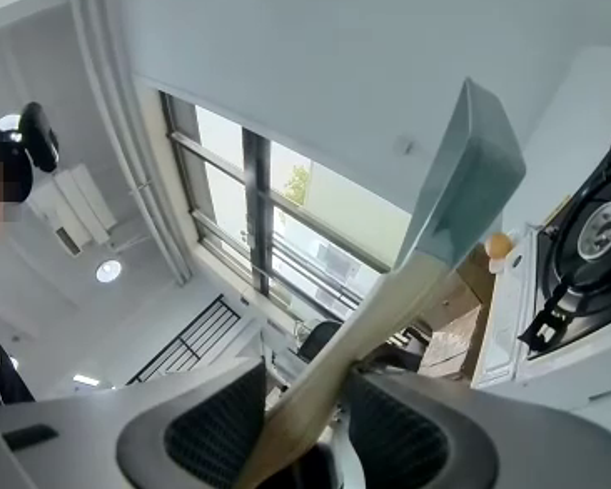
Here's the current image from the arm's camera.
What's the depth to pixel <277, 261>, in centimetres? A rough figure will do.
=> 372
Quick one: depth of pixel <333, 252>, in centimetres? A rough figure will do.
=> 275
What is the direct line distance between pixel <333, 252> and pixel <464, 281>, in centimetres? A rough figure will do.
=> 171
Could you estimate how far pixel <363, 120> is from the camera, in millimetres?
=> 1302
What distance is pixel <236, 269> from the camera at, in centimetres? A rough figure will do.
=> 512
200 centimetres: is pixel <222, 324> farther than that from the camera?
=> yes
